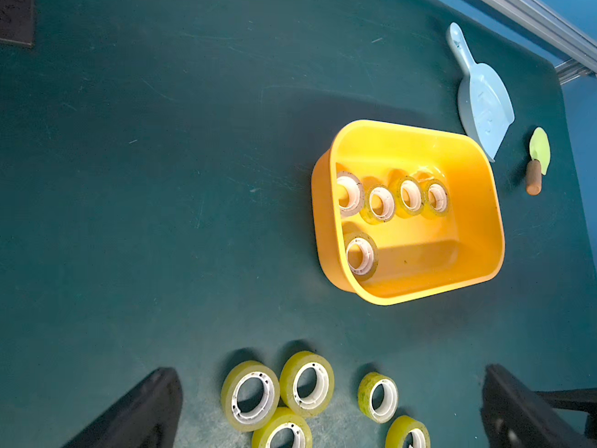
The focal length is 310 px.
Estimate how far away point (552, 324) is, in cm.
51.2
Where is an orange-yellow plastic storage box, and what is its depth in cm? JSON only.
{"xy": [439, 254], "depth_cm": 39.9}
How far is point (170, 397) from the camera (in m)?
0.088
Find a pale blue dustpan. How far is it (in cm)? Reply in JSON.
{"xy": [485, 101], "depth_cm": 49.1}
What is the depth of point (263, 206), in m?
0.294
